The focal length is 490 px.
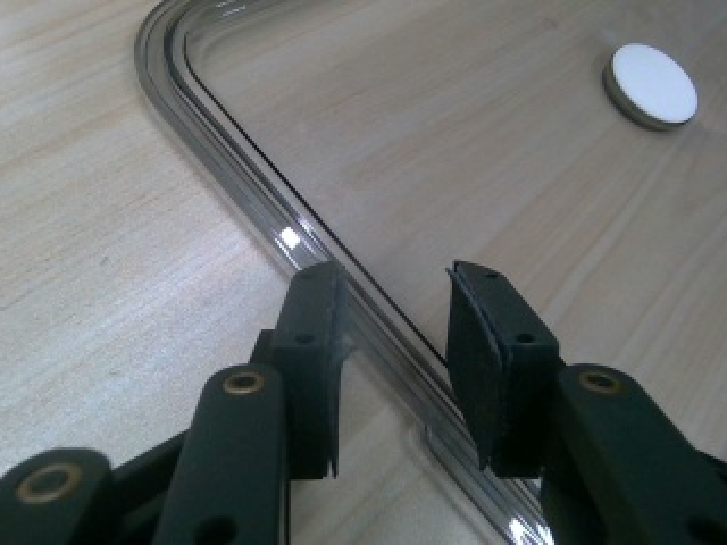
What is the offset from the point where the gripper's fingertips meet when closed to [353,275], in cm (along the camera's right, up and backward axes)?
(-0.8, 0.7, -0.3)

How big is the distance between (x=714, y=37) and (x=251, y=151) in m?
0.219

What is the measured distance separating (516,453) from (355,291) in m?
0.053

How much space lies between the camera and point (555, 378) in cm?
6.7

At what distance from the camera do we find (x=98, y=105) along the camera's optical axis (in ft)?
0.394

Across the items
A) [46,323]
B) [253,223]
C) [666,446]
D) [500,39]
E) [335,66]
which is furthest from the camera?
[500,39]

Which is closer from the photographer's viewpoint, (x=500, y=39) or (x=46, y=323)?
(x=46, y=323)

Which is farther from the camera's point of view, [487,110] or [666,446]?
[487,110]

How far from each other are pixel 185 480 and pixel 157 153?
0.094m

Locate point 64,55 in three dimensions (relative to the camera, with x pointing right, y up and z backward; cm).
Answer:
(-7.6, 5.5, -12.2)

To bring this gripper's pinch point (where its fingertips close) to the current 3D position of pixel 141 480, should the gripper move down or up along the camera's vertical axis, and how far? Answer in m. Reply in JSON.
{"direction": "down", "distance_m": 0.017}

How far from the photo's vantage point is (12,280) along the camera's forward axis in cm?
10.0

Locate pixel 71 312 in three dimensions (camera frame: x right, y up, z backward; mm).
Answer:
(-61, -8, -101)

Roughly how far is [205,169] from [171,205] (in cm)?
1.3

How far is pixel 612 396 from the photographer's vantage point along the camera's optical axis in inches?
2.49

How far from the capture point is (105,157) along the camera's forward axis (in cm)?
11.6

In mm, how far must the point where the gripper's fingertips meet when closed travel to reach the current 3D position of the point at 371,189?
37

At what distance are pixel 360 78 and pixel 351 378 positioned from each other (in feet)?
0.296

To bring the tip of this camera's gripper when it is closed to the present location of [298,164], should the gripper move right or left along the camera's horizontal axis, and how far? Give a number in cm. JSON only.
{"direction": "left", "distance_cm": 2.3}

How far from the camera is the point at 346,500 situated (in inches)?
4.06

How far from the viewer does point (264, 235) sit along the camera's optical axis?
0.120 meters

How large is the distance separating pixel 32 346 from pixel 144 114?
6.2 centimetres

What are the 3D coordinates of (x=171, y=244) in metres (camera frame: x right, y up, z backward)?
(-0.045, 0.007, -0.113)

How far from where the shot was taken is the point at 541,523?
3.97 inches

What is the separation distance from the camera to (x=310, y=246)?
4.51 inches

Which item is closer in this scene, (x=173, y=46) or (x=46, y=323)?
(x=46, y=323)

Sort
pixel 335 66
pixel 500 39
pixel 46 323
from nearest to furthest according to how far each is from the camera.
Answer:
pixel 46 323 < pixel 335 66 < pixel 500 39
